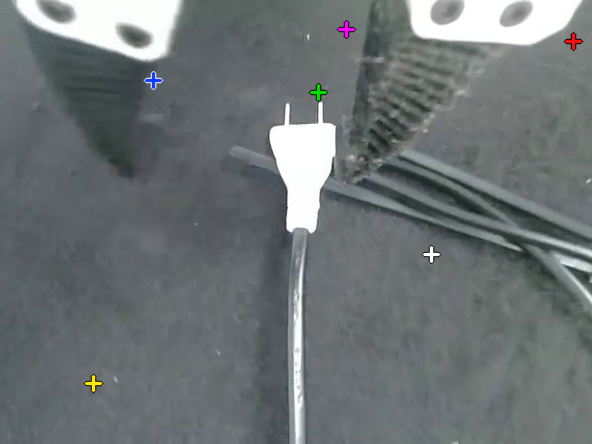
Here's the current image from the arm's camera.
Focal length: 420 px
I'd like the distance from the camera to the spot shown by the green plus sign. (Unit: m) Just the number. 0.172
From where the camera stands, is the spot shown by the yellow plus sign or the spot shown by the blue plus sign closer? spot shown by the yellow plus sign
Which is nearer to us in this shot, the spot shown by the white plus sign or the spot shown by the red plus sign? spot shown by the white plus sign
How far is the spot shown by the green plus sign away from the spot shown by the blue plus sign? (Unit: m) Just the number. 0.073
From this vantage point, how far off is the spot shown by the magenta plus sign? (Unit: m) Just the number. 0.182
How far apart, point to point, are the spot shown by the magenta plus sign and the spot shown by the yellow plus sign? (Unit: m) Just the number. 0.169
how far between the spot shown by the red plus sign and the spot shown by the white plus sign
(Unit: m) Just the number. 0.110
